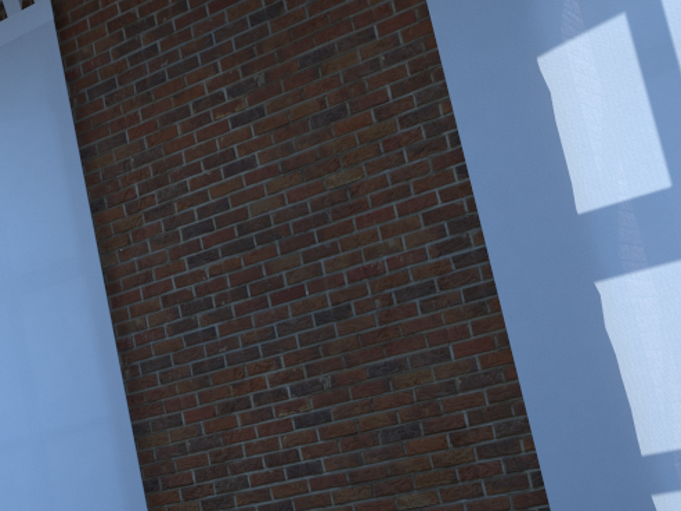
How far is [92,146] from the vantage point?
5.69 metres

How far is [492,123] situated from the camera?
183 inches

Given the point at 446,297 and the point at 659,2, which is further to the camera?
the point at 446,297

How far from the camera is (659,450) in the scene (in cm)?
432

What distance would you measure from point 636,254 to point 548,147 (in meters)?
0.50

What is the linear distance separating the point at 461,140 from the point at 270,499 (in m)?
1.70

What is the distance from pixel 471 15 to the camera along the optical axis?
471 cm

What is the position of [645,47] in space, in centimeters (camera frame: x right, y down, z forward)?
(105, -72, 439)

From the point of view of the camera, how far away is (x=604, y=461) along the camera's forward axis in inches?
173

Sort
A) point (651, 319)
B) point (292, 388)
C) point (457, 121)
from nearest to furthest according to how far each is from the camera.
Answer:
point (651, 319), point (457, 121), point (292, 388)

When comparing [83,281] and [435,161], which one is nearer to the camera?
[435,161]

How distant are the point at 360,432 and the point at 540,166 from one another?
50.4 inches

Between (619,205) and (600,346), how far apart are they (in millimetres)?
499

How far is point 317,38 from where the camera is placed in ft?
16.8

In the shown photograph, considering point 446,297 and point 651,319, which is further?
point 446,297

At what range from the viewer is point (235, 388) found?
5.25m

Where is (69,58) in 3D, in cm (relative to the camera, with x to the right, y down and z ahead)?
(-129, -94, 578)

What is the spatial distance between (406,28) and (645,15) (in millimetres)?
953

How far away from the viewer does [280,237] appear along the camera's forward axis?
5173 mm

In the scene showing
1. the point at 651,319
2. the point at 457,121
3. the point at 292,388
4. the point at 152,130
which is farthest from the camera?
the point at 152,130

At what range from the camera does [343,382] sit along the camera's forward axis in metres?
5.00

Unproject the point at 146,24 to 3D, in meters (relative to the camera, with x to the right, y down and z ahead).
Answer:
(-0.89, -1.06, 5.56)

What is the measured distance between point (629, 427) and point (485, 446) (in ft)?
1.88
